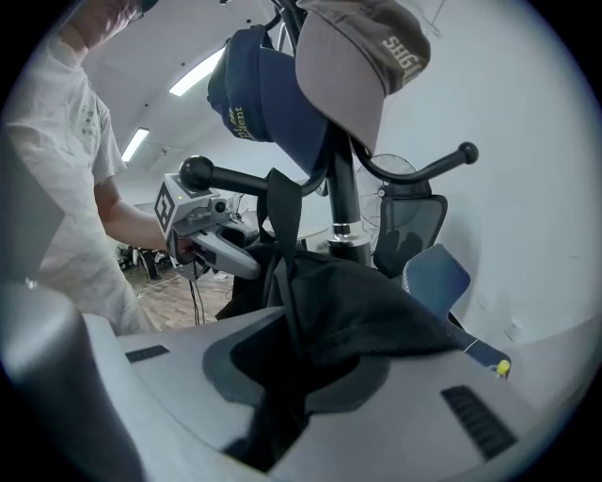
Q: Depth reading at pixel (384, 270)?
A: 39.3 inches.
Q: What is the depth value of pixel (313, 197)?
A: 96.3 inches.
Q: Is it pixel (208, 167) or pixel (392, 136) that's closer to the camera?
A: Pixel (208, 167).
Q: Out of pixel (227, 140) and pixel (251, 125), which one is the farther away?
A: Pixel (227, 140).
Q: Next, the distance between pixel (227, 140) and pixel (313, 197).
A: 85.4 inches.
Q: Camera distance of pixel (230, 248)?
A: 6.5 inches.
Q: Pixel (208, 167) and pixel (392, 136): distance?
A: 82.6 inches.
